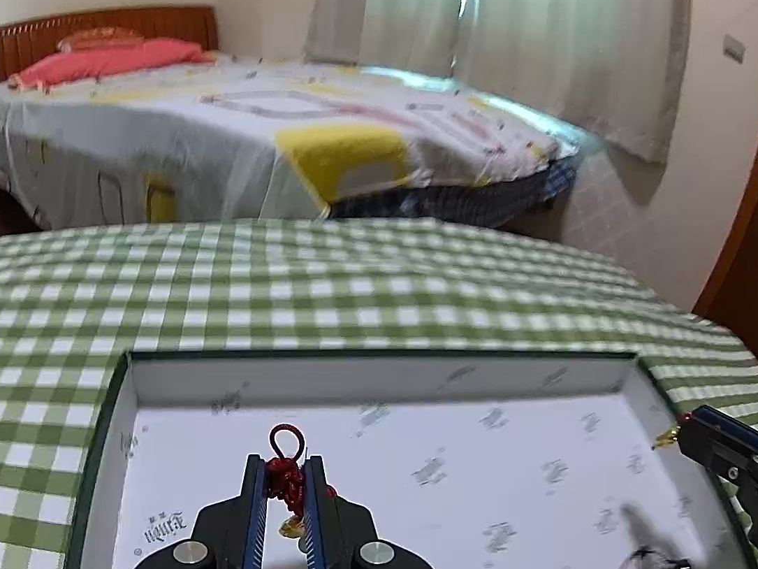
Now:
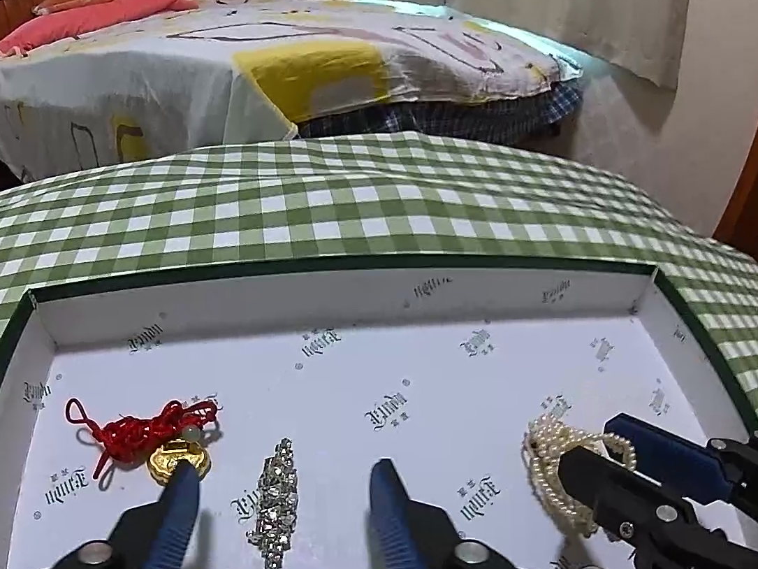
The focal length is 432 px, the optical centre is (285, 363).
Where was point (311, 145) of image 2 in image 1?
[342, 228]
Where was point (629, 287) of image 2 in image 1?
[614, 370]
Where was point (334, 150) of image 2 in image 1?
[363, 234]
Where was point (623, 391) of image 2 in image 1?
[606, 456]
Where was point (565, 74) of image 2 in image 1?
[561, 151]
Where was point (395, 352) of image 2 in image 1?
[432, 425]
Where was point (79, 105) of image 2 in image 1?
[110, 157]
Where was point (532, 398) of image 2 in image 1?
[536, 463]
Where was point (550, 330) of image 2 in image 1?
[550, 407]
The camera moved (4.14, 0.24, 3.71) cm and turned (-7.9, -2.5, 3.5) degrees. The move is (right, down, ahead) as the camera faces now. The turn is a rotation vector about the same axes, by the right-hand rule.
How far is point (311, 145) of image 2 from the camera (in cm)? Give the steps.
Match in image 1: (342, 228)
Lens distortion: too large to triangulate
Depth ≈ 35.3 cm
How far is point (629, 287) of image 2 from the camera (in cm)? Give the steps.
Match in image 1: (614, 370)
Lens distortion: too large to triangulate
Depth ≈ 18.3 cm
